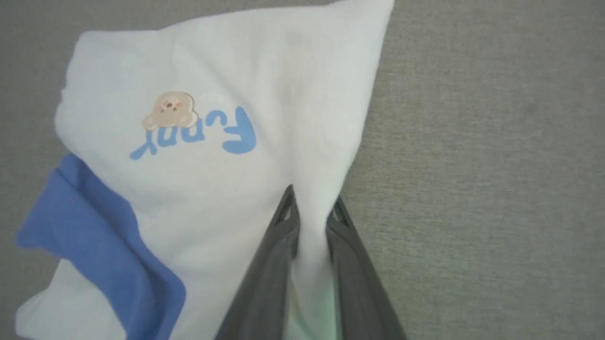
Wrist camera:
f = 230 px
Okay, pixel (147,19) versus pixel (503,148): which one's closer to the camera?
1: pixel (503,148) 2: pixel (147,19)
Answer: 1
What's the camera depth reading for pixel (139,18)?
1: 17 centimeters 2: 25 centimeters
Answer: 1
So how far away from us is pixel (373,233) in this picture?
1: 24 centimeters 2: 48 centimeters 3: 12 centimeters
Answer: 3
